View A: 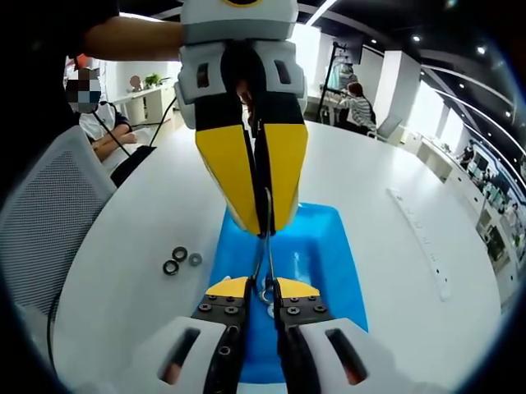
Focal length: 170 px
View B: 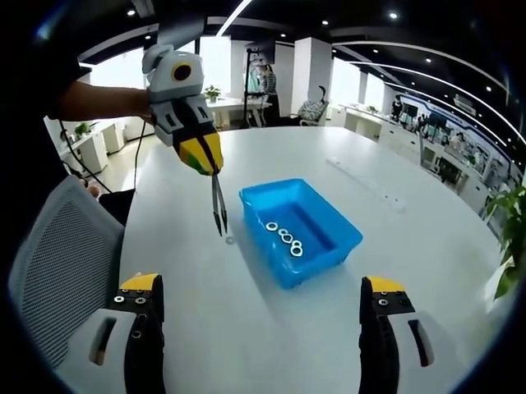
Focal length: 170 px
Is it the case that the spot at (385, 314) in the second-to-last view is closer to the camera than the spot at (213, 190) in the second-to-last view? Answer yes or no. yes
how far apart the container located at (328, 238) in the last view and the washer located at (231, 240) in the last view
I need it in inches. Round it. 6 in
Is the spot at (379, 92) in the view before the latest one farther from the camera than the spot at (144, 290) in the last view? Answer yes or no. yes
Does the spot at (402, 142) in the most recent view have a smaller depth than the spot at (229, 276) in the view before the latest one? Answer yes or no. no
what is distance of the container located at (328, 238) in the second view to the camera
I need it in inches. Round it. 10 in
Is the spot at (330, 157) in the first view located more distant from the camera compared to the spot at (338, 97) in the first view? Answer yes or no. no
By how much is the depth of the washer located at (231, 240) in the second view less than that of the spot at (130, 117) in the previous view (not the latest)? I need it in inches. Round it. 83 in
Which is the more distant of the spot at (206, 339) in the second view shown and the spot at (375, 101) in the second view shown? the spot at (375, 101) in the second view shown
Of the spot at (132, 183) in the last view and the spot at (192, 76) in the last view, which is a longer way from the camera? the spot at (132, 183) in the last view
